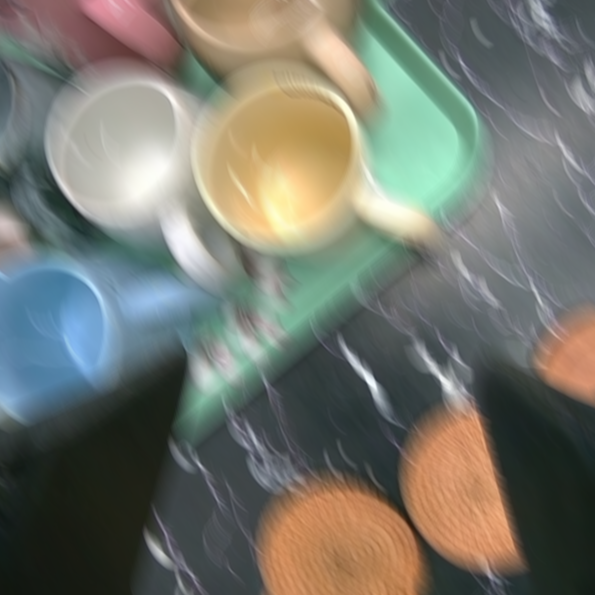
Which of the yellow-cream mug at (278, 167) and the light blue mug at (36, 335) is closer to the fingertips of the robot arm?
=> It's the yellow-cream mug.
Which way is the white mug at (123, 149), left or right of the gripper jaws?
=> Left.
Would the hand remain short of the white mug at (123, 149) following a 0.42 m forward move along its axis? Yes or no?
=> No
